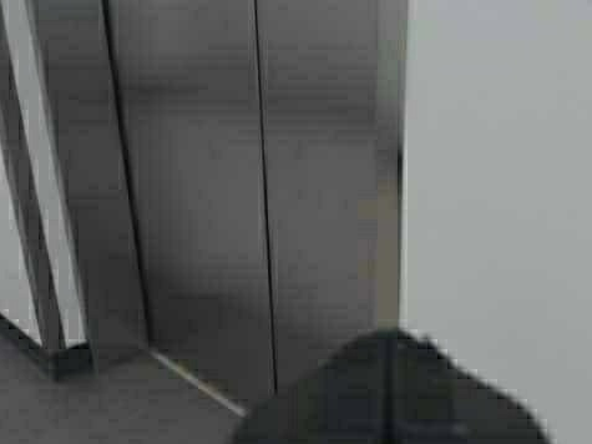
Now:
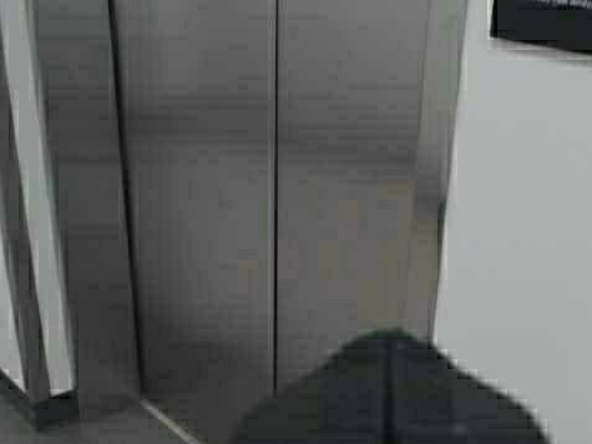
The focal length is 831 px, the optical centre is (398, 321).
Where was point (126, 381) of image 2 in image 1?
[135, 335]
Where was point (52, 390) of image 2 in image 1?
[65, 340]
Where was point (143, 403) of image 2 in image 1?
[153, 353]
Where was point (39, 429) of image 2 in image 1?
[56, 379]
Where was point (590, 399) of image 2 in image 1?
[532, 294]
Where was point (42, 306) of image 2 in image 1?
[54, 266]
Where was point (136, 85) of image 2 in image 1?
[130, 54]
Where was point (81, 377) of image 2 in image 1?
[93, 332]
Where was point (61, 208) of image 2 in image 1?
[66, 173]
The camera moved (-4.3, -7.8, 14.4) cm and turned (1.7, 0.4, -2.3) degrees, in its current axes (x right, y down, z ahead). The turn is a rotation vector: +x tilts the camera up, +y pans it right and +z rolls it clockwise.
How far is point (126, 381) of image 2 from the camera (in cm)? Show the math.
In image 1: (135, 335)
Lens distortion: small
Without the rotation = (135, 335) rotated by (-1.7, -0.4, 2.3) degrees = (128, 349)
Disparity in y = 349 - 381 = -32 px
Pixels from centre = 349 - 321 = 28 px
Depth = (focal length * move down - pixels from centre * move ahead) / disparity = (831 * (-7.8) - 28 * 14.4) / (-32) = (-6481.8 - 403.2) / (-32) = -6885 / (-32) = 215.2 cm
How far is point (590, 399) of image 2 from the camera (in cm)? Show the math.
In image 1: (532, 294)
Lens distortion: small
Without the rotation = (532, 294) rotated by (-1.7, -0.4, 2.3) degrees = (526, 324)
Disparity in y = 324 - 399 = -75 px
Pixels from centre = 324 - 321 = 3 px
Depth = (focal length * move down - pixels from centre * move ahead) / disparity = (831 * (-7.8) - 3 * 14.4) / (-75) = (-6481.8 - 43.2) / (-75) = -6525 / (-75) = 87.0 cm
